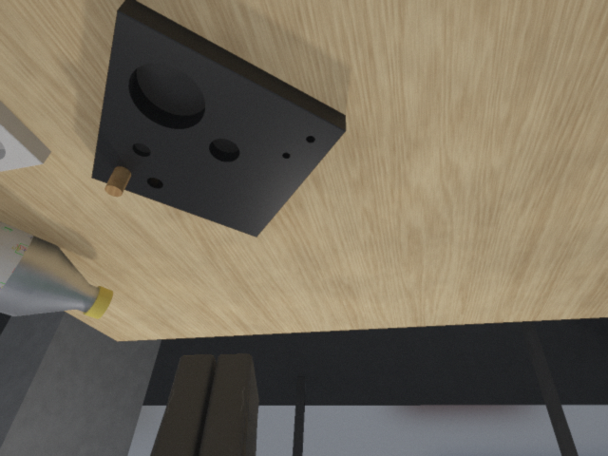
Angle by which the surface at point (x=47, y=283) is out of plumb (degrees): 19
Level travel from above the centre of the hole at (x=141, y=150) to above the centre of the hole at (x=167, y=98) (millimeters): 46
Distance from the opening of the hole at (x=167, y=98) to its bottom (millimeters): 13
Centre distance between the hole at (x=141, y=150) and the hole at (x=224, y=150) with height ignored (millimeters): 52
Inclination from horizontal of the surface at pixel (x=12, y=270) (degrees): 69
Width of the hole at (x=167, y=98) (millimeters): 40
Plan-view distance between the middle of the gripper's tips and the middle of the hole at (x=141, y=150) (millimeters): 96
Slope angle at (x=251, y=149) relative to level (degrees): 0
